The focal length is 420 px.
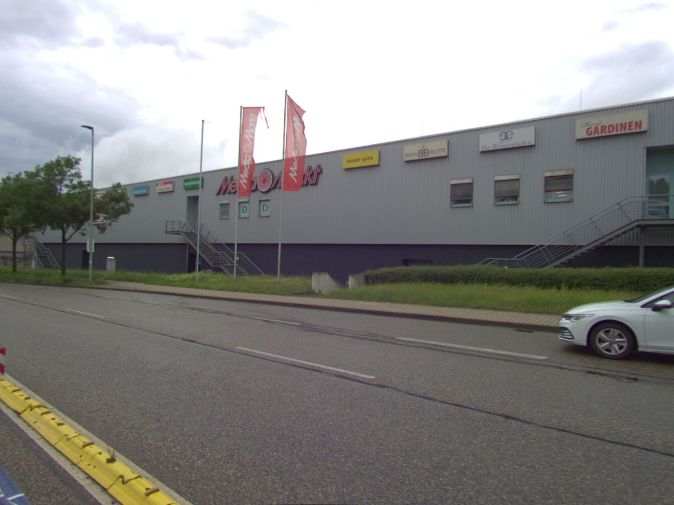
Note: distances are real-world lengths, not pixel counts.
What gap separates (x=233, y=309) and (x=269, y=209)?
22.2 meters

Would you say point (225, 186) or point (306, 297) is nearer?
point (306, 297)

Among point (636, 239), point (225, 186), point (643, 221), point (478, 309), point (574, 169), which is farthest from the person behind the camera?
point (225, 186)

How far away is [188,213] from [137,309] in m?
30.9

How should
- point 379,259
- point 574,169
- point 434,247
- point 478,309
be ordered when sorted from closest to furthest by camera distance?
point 478,309, point 574,169, point 434,247, point 379,259

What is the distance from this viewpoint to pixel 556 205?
23.7m

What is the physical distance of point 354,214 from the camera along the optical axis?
31098mm

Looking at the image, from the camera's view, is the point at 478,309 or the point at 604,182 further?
the point at 604,182

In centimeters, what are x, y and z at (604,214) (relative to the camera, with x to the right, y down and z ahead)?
(1377, -191, 2247)

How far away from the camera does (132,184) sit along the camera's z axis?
49062mm

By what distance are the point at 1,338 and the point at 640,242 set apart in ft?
83.9

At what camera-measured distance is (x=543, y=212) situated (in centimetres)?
2409

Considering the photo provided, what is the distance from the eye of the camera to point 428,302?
1534cm

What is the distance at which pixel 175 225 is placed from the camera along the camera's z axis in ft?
144

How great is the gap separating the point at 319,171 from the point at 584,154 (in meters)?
17.5

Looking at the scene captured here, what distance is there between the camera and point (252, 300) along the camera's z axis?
57.6ft

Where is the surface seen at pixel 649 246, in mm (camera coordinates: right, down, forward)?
(15371, -302, 21574)

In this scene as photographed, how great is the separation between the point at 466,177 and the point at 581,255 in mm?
7706

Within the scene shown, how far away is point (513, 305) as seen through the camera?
1388 centimetres

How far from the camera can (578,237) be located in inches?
909

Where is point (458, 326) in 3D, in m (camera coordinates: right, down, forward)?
(3.20, 1.91, 11.33)

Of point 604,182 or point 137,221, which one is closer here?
point 604,182

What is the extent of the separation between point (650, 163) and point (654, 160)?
189 millimetres
